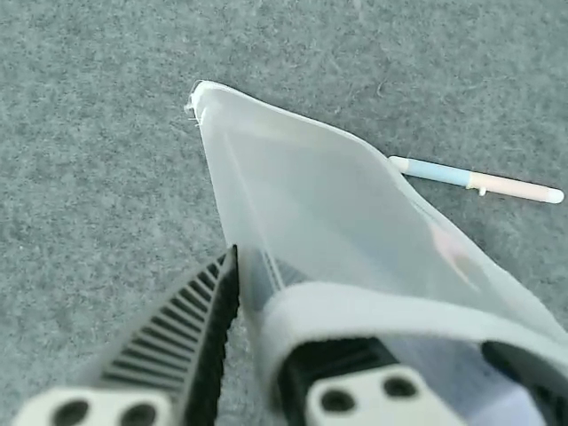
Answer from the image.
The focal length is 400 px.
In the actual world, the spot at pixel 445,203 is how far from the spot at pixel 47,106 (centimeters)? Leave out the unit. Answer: 29.5
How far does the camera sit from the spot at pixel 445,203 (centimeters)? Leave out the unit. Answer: 29.8
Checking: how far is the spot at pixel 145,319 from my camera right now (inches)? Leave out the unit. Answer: 3.7
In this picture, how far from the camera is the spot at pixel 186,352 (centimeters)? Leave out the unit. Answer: 8.6
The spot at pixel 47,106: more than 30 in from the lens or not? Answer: no
